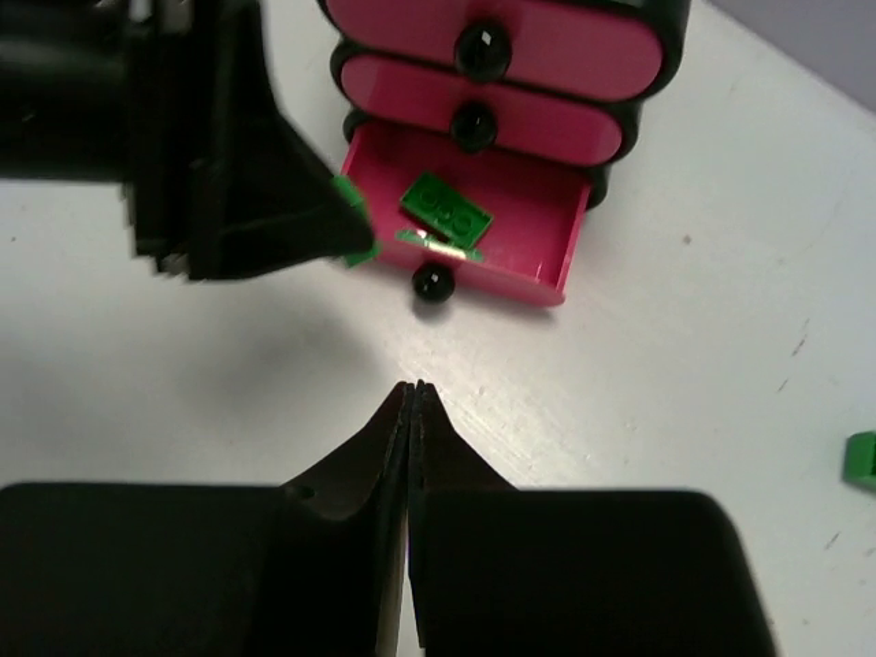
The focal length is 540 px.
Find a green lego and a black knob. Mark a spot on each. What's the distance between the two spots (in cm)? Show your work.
Green lego: pixel (433, 201), depth ~ 39.3 cm
Black knob: pixel (485, 41), depth ~ 26.7 cm
Difference across the image ~ 5.6 cm
Depth difference = 39.3 - 26.7 = 12.6 cm
Straight-line distance = sqrt(difference across the image**2 + depth difference**2) = sqrt(5.6**2 + 12.6**2) = 13.8 cm
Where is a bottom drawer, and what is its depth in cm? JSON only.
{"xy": [537, 199], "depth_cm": 40.7}
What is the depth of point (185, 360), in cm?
37.5
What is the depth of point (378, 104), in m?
0.351
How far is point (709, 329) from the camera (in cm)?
39.3
